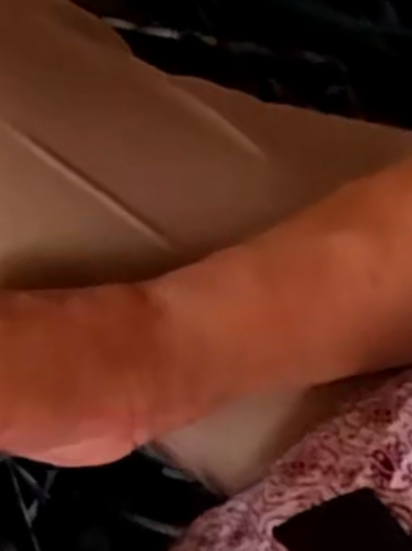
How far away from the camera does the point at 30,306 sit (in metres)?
0.303

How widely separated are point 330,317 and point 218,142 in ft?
0.256

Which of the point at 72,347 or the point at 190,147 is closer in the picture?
the point at 72,347

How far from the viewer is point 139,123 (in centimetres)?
34.2

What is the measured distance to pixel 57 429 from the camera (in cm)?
30.1

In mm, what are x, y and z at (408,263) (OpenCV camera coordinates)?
(68, -5, 324)

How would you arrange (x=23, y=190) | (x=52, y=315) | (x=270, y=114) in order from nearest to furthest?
(x=52, y=315) → (x=23, y=190) → (x=270, y=114)

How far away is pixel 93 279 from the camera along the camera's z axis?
346 mm

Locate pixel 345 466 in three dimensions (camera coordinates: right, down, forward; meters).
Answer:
(0.045, 0.062, 0.327)

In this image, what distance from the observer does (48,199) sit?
0.333 metres

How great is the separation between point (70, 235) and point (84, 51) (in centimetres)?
7.7

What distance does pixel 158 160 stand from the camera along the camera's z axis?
1.114 ft

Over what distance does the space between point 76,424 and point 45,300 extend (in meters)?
0.040

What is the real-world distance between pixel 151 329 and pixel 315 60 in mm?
630

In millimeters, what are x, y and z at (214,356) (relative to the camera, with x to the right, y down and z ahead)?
(2, 26, 317)

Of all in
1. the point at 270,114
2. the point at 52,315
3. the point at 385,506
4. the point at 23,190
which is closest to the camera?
the point at 385,506

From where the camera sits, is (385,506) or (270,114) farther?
(270,114)

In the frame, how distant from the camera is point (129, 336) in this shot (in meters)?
0.303

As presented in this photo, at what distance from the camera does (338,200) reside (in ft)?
1.147

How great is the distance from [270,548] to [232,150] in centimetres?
13.8

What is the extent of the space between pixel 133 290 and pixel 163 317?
15mm

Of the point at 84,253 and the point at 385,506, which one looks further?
the point at 84,253

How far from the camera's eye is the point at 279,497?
0.339m
